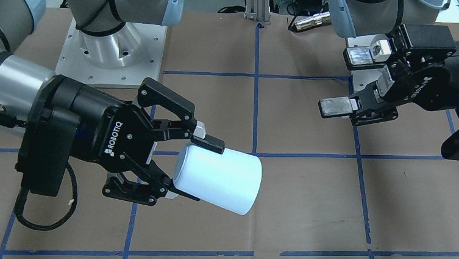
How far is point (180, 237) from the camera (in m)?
0.863
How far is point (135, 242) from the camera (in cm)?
85.6
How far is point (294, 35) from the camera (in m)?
1.155
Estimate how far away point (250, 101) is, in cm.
104.3
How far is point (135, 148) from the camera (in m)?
0.458
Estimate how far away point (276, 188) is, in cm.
92.9
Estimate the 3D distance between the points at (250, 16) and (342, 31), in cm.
34.7
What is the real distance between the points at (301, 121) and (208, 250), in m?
0.386
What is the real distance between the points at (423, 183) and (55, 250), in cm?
78.1
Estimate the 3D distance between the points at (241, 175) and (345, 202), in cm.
47.3
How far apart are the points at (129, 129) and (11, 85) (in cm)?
10.8
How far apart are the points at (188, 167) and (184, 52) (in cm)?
75.1
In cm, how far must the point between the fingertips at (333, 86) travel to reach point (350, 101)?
5.8
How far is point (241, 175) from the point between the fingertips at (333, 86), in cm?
14.0
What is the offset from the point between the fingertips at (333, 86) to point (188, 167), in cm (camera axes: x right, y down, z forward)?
-15.6, 8.3, 1.8
